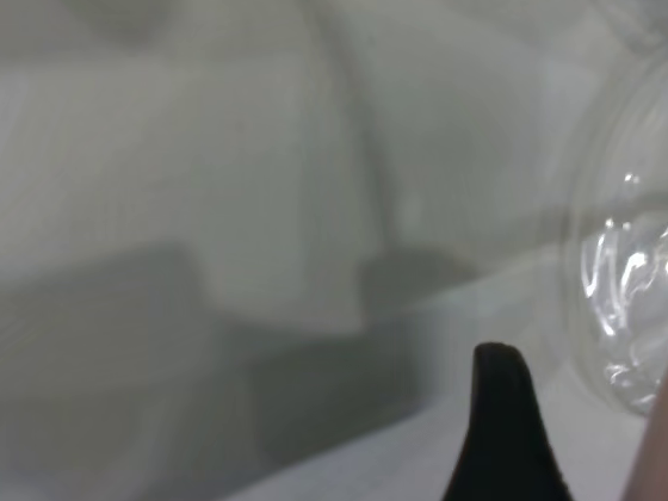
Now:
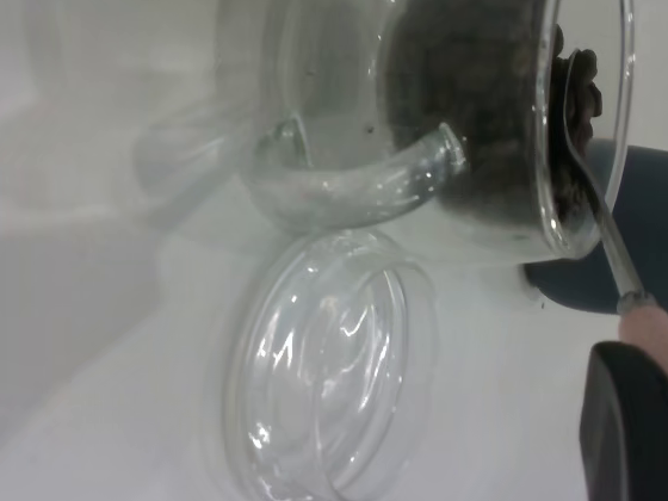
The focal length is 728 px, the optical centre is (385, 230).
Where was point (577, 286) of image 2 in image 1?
out of view
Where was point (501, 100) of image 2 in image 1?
out of view
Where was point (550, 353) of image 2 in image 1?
out of view
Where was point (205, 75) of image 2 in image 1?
out of view
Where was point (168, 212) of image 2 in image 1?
[476, 7]
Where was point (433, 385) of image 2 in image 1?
out of view
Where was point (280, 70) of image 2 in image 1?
out of view
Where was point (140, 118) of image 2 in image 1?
out of view
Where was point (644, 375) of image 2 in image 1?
on the gripper
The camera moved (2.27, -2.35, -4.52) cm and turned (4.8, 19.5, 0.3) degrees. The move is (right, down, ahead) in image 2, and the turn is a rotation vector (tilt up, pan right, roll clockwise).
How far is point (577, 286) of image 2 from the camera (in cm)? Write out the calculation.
In image 1: out of view, so can't triangulate
Depth by eye ~ 37.4 cm
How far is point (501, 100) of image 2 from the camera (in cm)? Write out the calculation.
In image 1: out of view, so can't triangulate
Depth by eye ~ 15.3 cm
